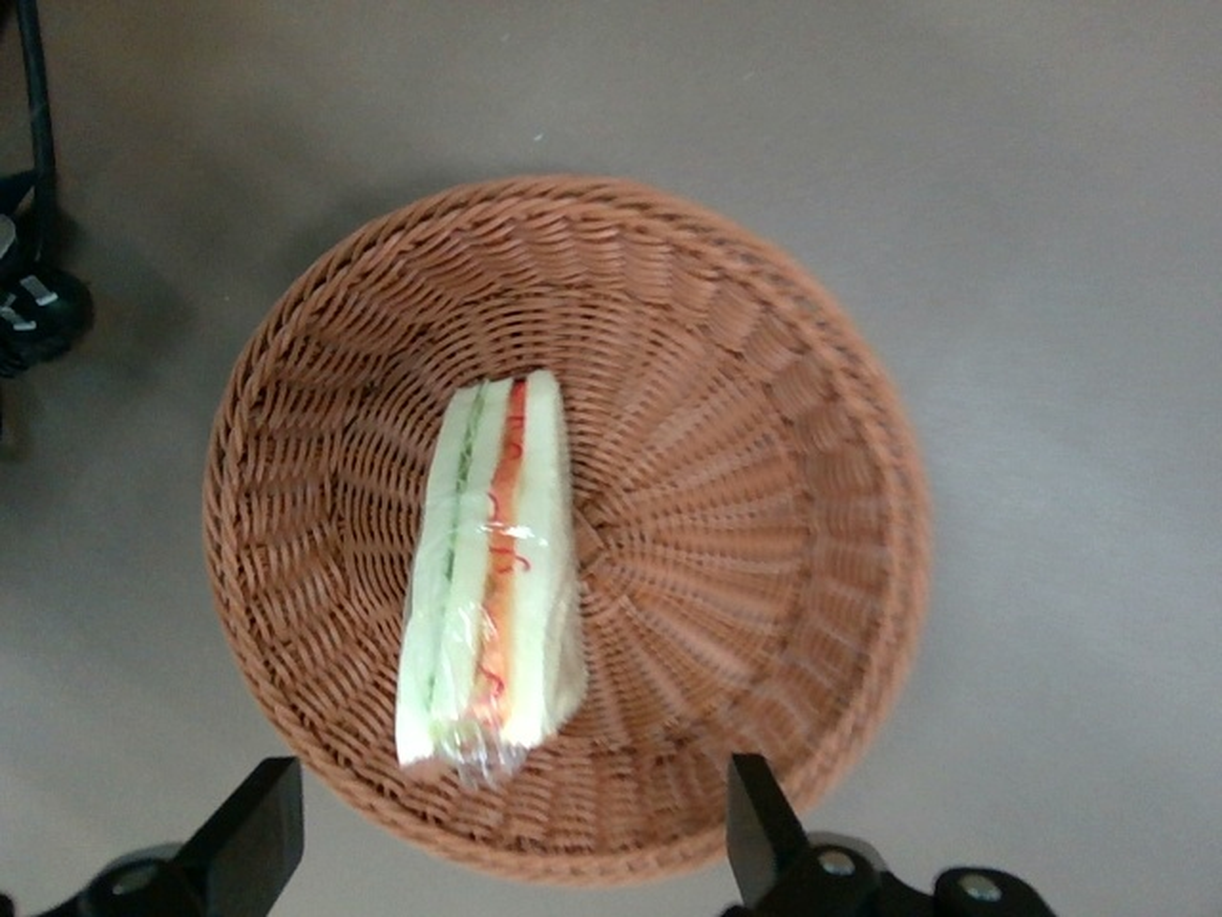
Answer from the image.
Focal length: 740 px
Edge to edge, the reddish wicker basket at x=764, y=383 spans 295 mm.
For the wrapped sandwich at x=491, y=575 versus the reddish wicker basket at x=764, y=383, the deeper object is the reddish wicker basket.
